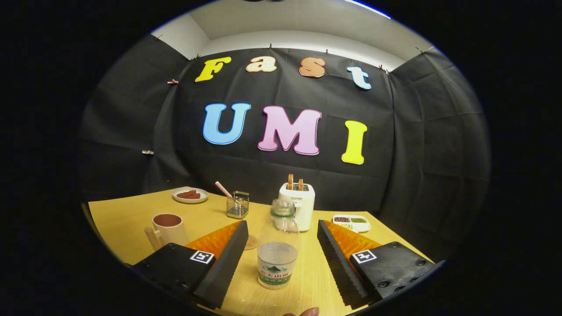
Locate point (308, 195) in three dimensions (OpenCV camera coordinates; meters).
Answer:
(0.070, 0.116, 0.438)

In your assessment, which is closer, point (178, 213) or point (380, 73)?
point (178, 213)

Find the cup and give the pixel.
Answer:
[168, 228]

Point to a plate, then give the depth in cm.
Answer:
[190, 195], 59.2 cm

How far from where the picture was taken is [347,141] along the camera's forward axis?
82.1 centimetres

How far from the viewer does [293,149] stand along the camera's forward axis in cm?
81.0

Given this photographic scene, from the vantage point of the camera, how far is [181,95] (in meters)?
0.829

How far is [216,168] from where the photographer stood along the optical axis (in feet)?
2.668

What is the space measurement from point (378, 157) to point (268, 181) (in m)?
0.741

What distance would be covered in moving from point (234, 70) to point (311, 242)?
50.17 inches

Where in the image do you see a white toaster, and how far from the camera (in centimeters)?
[298, 199], 43.6 centimeters

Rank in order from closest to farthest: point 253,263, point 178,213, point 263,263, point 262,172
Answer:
point 263,263, point 253,263, point 178,213, point 262,172

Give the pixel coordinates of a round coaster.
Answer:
(251, 242)

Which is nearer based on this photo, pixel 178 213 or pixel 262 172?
pixel 178 213

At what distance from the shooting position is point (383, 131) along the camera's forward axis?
2.721 feet

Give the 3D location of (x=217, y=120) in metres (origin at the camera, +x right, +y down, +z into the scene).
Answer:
(-0.435, -0.319, 0.816)

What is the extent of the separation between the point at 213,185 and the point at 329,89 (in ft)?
3.487

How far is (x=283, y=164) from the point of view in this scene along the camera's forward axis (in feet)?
2.643

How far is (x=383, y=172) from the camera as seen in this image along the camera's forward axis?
826mm

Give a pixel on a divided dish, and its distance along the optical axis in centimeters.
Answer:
(352, 223), 47.3 centimeters

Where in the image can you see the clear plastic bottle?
(278, 245)

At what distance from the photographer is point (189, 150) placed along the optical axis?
822 mm

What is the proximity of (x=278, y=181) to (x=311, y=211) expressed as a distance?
0.384 meters
